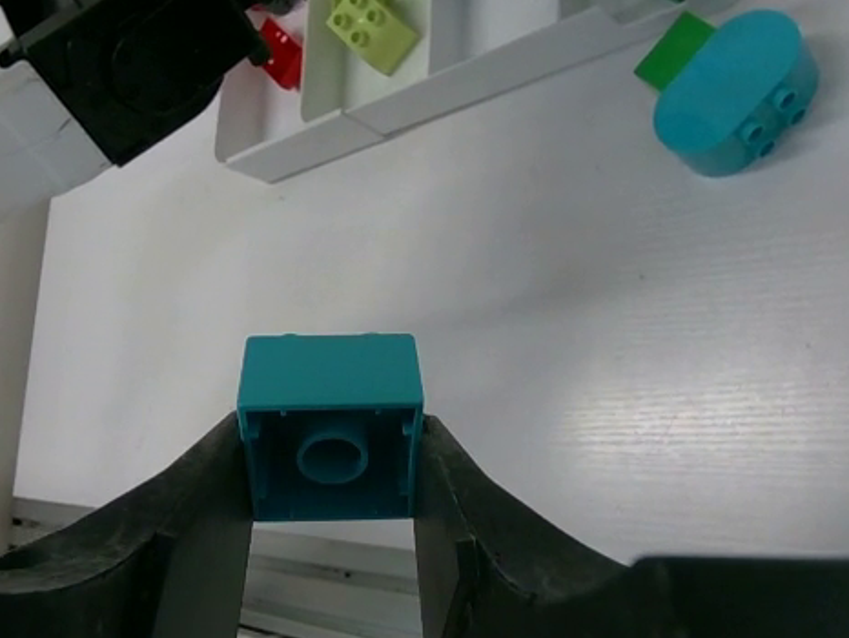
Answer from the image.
<question>How wide does the green brick at pixel (372, 31) measure (centimetres)? Round it.</question>
<answer>3 centimetres.</answer>
<question>What's the span of the green brick at pixel (372, 31) along its longest direction (centimetres)? Round it.</question>
<answer>5 centimetres.</answer>
